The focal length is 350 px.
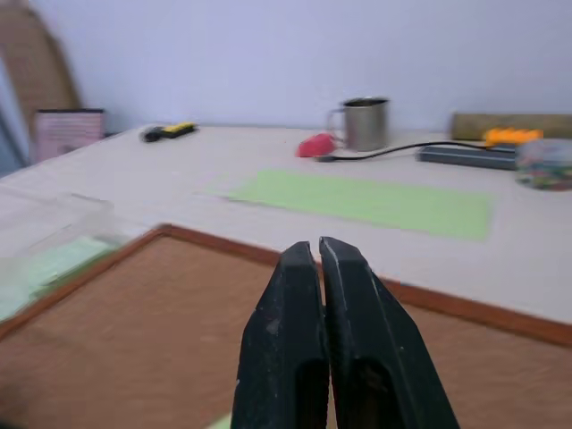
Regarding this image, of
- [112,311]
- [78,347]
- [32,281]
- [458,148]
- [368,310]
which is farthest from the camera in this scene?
[458,148]

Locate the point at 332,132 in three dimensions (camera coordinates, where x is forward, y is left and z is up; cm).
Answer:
(65.2, -9.9, 15.5)

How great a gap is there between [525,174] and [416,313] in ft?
0.856

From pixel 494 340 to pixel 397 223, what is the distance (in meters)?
0.157

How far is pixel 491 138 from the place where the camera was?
473 mm

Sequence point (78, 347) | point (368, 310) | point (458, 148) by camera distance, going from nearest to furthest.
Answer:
point (368, 310) → point (78, 347) → point (458, 148)

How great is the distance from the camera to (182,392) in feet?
0.649

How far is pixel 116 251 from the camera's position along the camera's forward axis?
1.124 feet

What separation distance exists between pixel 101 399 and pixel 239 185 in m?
0.321

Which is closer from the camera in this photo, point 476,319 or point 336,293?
point 336,293

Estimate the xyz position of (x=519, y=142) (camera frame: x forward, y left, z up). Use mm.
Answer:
(454, -317, 96)

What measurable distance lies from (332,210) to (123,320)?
0.229 meters

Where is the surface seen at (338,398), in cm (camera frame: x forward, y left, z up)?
(6.4, -1.1, -3.4)

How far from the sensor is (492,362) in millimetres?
189

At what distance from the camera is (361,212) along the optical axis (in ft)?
1.226

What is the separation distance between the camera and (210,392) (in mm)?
196

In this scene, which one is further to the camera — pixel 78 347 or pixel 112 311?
pixel 112 311

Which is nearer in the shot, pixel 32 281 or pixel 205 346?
pixel 205 346

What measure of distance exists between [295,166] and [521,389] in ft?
1.287

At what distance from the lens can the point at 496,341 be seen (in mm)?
200

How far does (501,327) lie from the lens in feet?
0.686

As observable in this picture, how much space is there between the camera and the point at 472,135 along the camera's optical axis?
1.682 ft

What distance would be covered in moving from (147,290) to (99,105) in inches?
34.77
